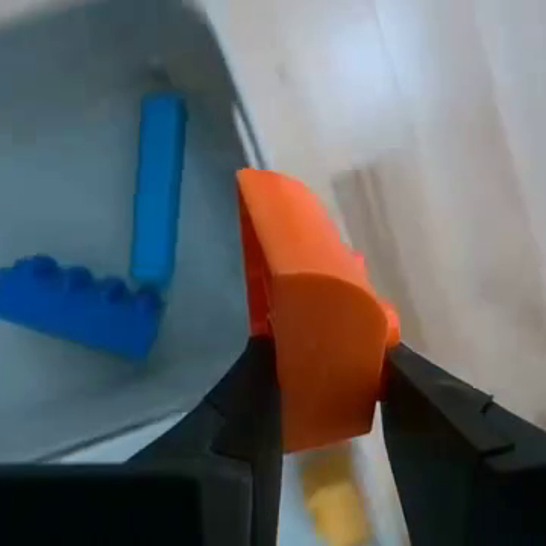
Determine whether the long blue brick at pixel (163, 105) or the orange block at pixel (325, 316) is closer to the camera.
Answer: The orange block.
In the real world, how long is the long blue brick at pixel (163, 105)? A rough figure will do.
Answer: About 8 cm.
Is the long blue brick at pixel (163, 105) small enough across to fit a 4 cm opening?
Answer: Yep.
